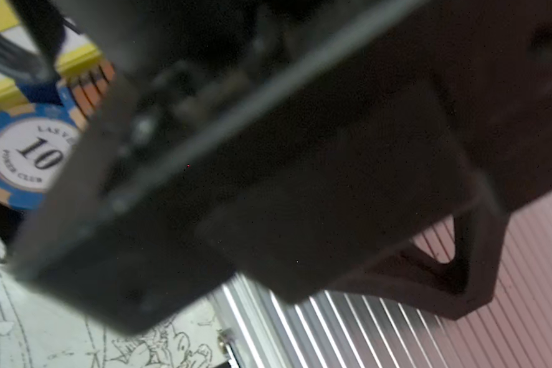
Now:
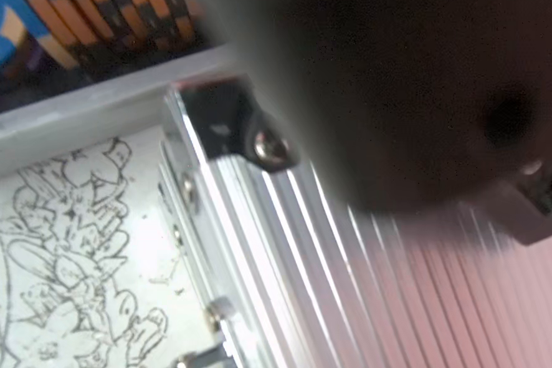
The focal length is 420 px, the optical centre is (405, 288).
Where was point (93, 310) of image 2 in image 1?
[159, 348]
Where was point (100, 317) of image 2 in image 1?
[164, 353]
